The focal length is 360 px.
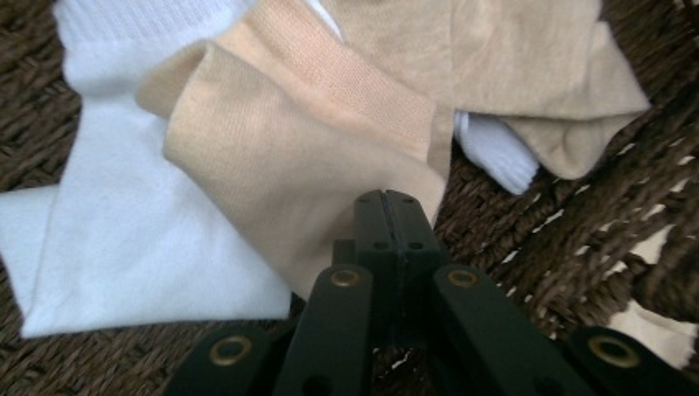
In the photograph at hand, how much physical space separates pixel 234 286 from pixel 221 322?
1.9 cm

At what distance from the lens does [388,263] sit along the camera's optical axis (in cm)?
7.7

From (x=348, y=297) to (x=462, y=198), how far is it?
108 mm

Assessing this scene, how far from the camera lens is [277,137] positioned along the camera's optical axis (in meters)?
0.090

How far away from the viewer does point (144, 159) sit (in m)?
0.120

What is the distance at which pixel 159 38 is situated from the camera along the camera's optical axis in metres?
0.112

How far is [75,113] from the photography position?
0.122m

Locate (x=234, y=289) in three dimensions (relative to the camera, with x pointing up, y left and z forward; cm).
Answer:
(-3.2, 4.0, 12.6)

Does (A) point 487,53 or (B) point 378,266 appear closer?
(B) point 378,266

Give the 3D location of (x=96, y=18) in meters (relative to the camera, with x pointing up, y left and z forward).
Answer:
(0.053, 0.074, 0.104)

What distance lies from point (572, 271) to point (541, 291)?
13mm

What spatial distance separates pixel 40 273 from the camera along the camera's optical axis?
4.34 inches

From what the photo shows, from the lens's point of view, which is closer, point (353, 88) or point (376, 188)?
point (376, 188)

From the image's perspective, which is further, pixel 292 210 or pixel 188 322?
pixel 188 322

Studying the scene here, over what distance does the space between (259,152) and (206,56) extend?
0.024 metres

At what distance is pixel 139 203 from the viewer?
0.390 feet

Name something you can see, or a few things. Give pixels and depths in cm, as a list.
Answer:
- beige sock (305, 155): 9.5 cm
- white sock (124, 230): 11.7 cm

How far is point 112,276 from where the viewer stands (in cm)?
11.7
